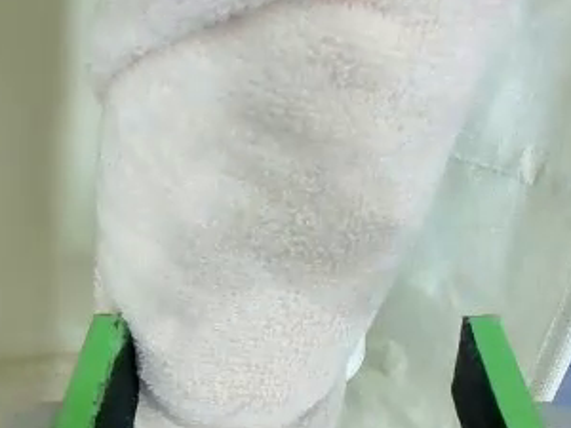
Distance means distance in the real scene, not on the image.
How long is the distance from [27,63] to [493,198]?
175mm

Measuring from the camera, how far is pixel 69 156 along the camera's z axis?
239 millimetres

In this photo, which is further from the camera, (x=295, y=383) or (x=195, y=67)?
(x=295, y=383)

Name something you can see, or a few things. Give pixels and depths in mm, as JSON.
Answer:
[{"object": "cream-beige towel", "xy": [290, 90], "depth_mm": 108}]

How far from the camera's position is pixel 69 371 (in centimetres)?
28.1

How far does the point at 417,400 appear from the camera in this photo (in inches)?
11.36

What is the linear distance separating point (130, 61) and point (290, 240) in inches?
1.66

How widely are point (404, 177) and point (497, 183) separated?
0.14 metres

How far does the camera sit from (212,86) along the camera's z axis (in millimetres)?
107

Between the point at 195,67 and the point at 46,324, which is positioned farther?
the point at 46,324

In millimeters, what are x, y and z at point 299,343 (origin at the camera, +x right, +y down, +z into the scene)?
(3, 26, 135)

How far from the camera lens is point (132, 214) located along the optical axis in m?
0.13

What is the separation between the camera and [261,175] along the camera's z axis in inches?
4.59

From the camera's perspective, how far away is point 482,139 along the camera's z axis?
25.3 cm

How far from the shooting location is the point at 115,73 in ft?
0.39

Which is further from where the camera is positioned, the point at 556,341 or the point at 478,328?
the point at 556,341

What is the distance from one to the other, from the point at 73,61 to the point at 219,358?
0.13 metres

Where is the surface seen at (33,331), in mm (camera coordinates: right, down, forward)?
(-104, 49, 270)
